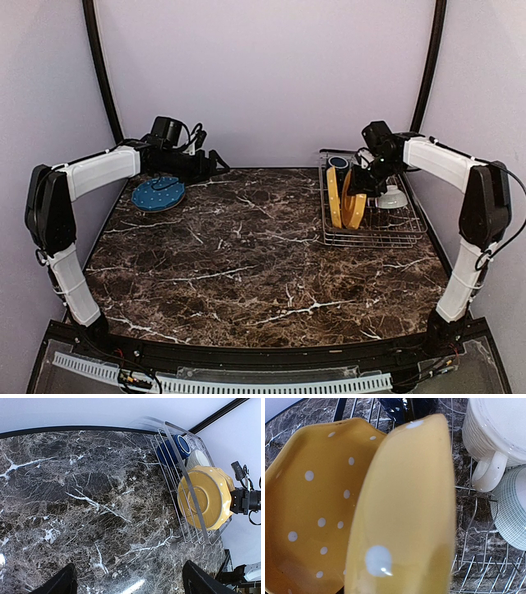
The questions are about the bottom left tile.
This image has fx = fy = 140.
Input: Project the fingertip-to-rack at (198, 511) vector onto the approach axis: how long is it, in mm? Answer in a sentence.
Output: Measured along the approach axis, the fingertips are short of the rack at (198, 511) by 226 millimetres.
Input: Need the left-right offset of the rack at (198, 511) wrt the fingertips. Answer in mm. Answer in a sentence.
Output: Seen from the wrist camera, the rack at (198, 511) is offset from the fingertips by 183 millimetres to the right.
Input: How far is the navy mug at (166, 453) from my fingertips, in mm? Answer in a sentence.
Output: The navy mug at (166, 453) lies roughly 404 millimetres from the fingertips.
